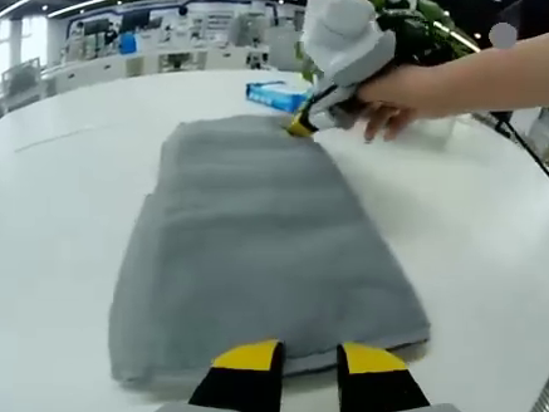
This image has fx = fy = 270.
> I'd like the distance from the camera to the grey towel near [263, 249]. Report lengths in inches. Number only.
7
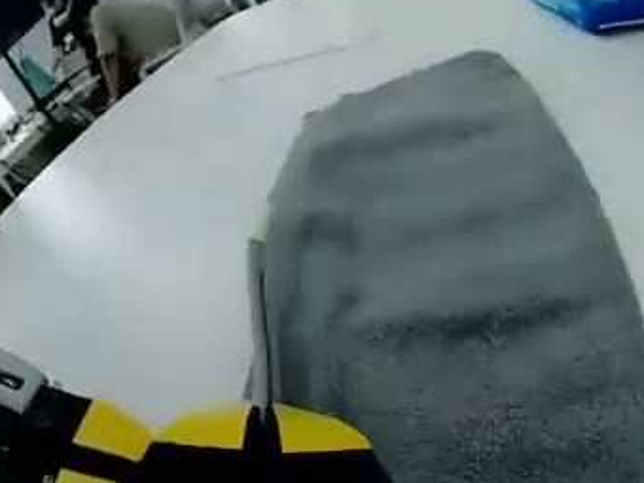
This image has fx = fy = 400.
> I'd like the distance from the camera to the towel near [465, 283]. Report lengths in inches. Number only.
7
